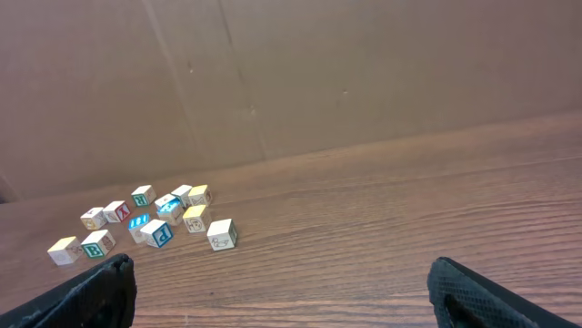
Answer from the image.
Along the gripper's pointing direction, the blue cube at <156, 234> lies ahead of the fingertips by 28.7 cm.
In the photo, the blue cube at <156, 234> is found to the left of the gripper.
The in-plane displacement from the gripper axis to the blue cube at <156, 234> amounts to 20.2 cm to the left and 21.3 cm down.
